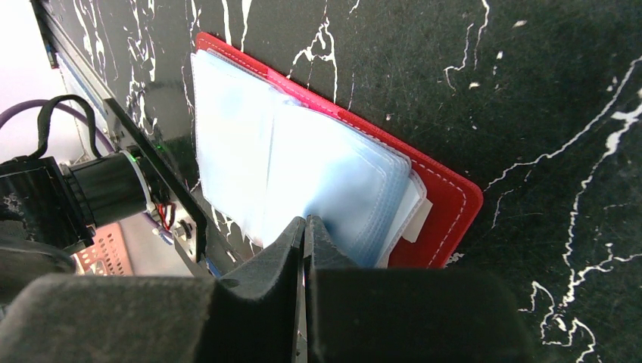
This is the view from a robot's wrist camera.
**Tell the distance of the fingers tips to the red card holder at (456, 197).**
0.072 metres

